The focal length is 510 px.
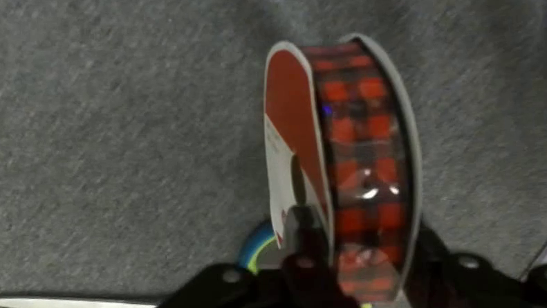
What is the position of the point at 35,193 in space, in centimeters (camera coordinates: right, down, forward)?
(-10.9, 1.8, 23.1)

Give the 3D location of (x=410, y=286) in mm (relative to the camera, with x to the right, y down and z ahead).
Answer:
(41, 40, 151)

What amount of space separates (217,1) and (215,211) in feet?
0.321

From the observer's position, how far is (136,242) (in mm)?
247

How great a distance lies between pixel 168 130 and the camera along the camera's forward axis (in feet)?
0.747

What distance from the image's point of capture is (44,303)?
0.251 meters

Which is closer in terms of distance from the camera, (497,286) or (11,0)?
(497,286)

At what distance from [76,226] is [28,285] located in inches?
1.71

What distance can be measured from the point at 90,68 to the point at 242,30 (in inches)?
2.56

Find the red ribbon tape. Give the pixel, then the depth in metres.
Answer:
[360, 158], 0.142 metres

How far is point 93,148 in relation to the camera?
8.90 inches

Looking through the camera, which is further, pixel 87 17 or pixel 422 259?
pixel 87 17

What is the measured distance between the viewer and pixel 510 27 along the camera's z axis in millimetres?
230

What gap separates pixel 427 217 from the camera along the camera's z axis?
26.7 cm

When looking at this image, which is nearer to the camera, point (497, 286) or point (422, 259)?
point (497, 286)

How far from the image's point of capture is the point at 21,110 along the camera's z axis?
0.707 ft

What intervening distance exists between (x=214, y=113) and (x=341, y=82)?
0.300 feet

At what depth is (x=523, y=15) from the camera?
9.03 inches
